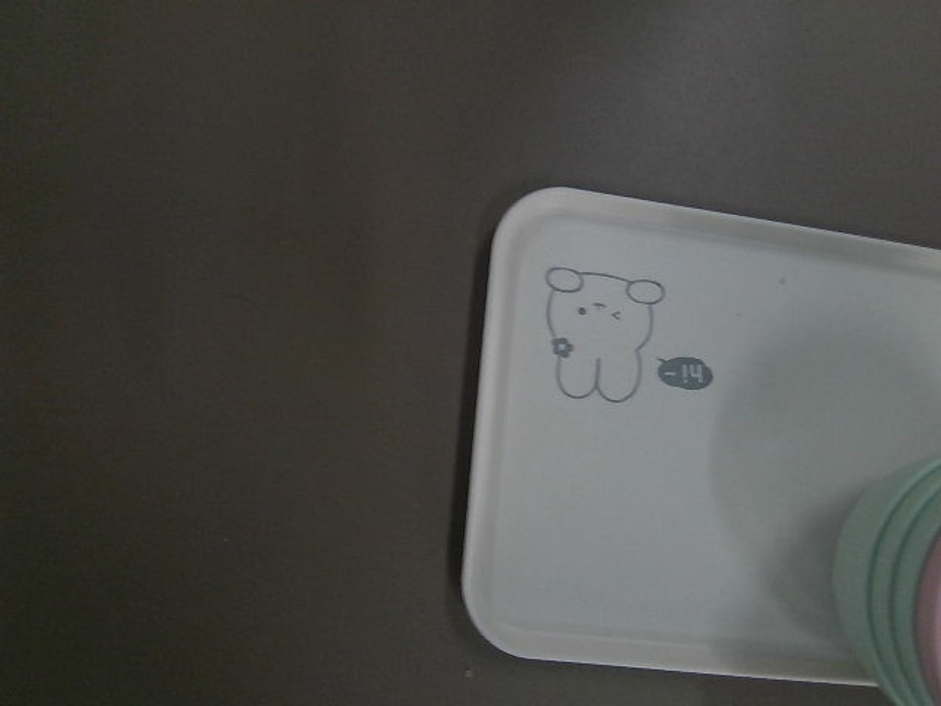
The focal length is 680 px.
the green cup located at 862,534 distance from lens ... 302 millimetres.
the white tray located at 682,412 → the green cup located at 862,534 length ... 93 millimetres.
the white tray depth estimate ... 339 millimetres.
